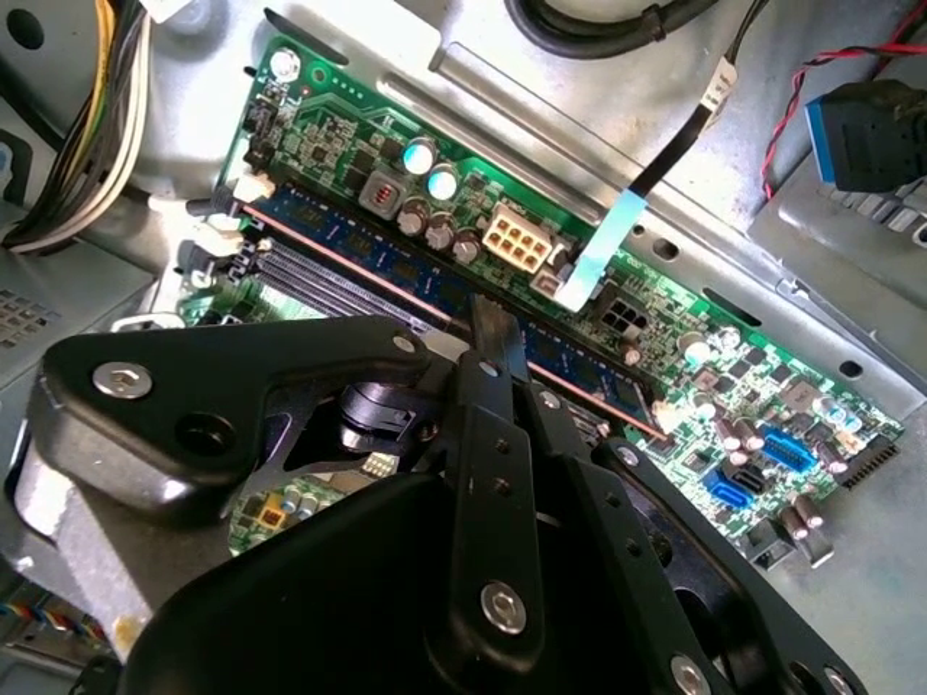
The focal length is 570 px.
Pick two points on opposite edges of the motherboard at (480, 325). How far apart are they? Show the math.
Physical size ≈ 24.2 cm
Endpoints: (225, 170), (817, 531)
Size in the image = √((817 - 225)² + (531 - 170)²) = 693 px
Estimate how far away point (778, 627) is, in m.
0.084
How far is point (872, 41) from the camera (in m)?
0.156
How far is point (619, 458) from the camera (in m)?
0.115
